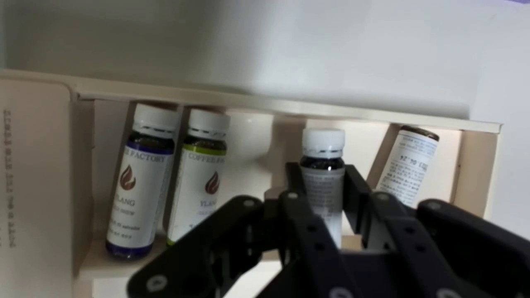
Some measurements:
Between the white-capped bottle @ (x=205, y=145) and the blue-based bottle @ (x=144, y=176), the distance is 3.3 cm.
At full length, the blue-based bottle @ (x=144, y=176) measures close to 7.8 cm.
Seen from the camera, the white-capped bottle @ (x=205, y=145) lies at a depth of 15.3 cm.
